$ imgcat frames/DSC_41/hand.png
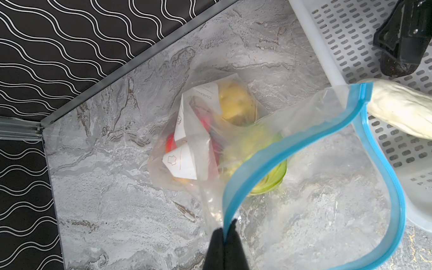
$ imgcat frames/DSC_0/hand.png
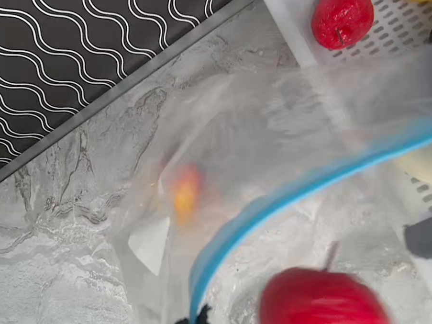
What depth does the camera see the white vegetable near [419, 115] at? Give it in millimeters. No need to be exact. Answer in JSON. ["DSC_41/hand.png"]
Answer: {"estimate_mm": 234}
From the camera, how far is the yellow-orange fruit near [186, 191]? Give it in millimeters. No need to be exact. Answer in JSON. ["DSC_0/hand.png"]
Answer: {"estimate_mm": 407}
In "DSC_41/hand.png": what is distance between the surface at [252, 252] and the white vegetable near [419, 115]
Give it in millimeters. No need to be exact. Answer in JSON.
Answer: {"estimate_mm": 284}
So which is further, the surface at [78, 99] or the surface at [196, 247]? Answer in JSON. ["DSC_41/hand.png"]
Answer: {"estimate": "surface at [78, 99]"}
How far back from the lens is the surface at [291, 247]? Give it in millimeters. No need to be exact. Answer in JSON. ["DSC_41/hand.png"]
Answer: {"estimate_mm": 321}
